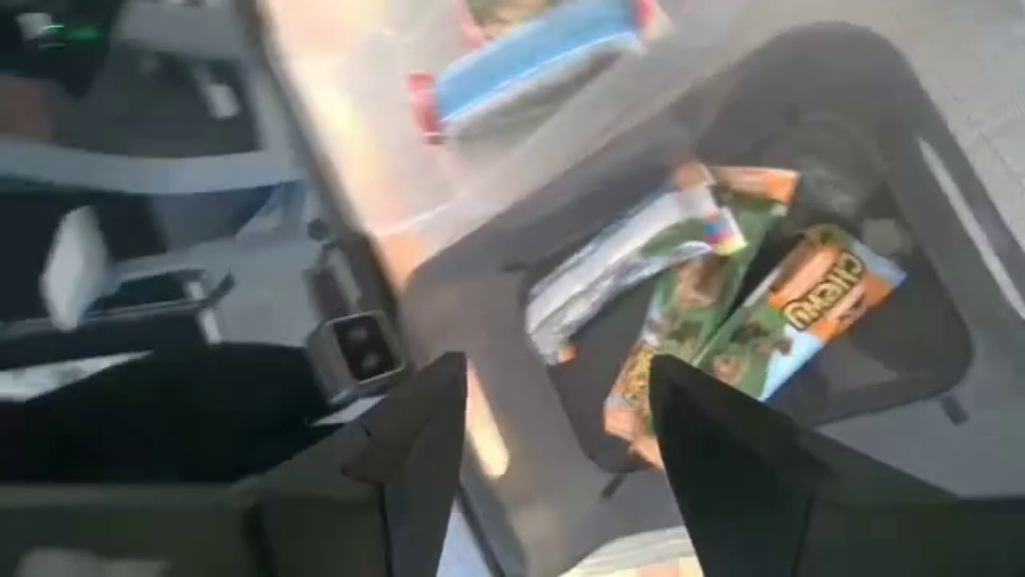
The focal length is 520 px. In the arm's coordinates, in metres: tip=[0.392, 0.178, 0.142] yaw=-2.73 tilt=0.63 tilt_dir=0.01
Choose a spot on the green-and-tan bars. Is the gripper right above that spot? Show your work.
Green-and-tan bars: at (753, 322)
Where the gripper would land: (706, 302)
Error right in the image ≈ 0.019 m
Error up in the image ≈ -0.005 m
Image right, in the arm's axes = (cos(yaw), sin(yaw)) = (cos(-2.73), sin(-2.73)) = (-0.916, -0.400)
Image up, in the arm's axes = (-sin(yaw), cos(yaw)) = (0.400, -0.916)
Move = error right × image right + error up × image up = 0.019 × (-0.916, -0.400) + (-0.005) × (0.400, -0.916) = (-0.019, -0.003) m
Target = tip + move = (0.392, 0.178) + (-0.019, -0.003) = (0.373, 0.175) m
Length of the move = √((-0.019)² + (-0.003)²) = 0.019 m
Lined up (within 0.02 m)? 0.019 < 0.02, so yes
